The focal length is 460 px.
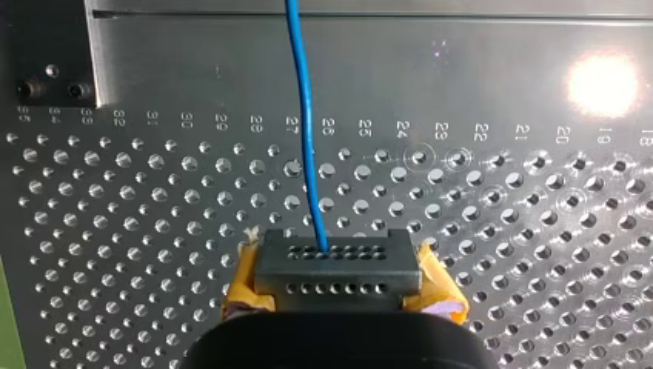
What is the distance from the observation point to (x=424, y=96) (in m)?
0.240

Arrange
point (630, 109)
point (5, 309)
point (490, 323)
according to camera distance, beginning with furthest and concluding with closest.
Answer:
point (5, 309), point (490, 323), point (630, 109)

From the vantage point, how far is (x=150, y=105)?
0.261 meters

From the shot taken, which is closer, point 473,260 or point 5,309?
point 473,260

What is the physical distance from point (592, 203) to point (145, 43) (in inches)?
9.93

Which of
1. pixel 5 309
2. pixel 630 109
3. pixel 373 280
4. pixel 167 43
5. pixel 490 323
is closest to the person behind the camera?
pixel 373 280

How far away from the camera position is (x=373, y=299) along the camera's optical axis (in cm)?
11.8

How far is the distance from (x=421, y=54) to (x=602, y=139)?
10.1 cm

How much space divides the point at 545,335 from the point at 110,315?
0.899 feet

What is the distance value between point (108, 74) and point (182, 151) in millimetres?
57

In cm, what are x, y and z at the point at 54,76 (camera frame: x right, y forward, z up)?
(-15.2, 25.8, 6.7)

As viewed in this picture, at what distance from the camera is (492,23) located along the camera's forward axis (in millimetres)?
225

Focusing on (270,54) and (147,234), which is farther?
(147,234)

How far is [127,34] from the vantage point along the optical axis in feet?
0.822

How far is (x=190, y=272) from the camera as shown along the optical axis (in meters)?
0.290

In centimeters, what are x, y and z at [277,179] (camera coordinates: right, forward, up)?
(-2.9, 26.4, 1.0)

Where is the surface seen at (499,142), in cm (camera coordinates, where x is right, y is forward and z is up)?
(8.9, 24.1, 2.9)

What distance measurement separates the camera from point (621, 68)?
0.223m

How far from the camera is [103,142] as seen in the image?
0.271 metres

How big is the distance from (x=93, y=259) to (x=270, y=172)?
0.133m

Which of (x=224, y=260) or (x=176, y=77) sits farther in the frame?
(x=224, y=260)

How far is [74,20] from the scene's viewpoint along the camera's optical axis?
248mm

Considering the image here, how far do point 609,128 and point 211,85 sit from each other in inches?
8.12
